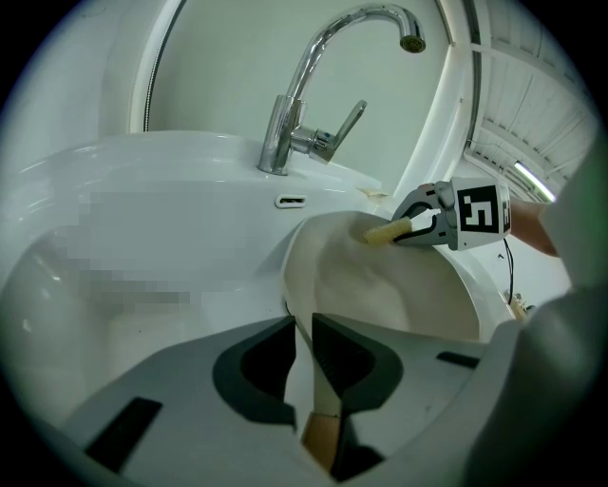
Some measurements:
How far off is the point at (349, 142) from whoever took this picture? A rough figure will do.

49 centimeters.

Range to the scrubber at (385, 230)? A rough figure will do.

25 centimeters.

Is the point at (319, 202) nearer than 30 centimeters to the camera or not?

Yes.

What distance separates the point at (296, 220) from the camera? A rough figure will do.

21 centimeters.

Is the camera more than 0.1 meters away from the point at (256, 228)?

Yes.

